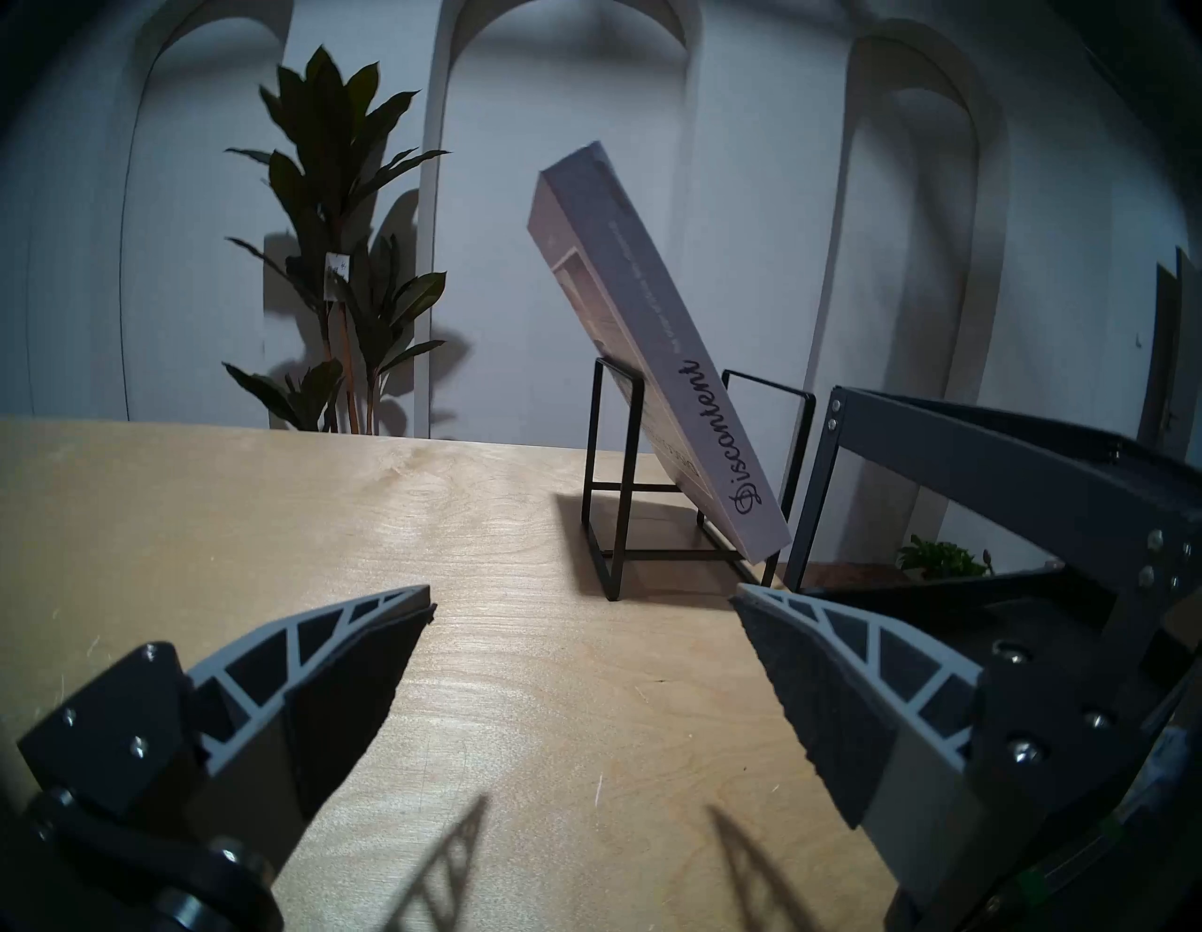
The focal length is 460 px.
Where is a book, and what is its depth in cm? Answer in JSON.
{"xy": [598, 250], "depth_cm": 20.4}
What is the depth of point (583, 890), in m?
0.13
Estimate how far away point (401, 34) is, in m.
1.10
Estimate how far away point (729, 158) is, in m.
1.30
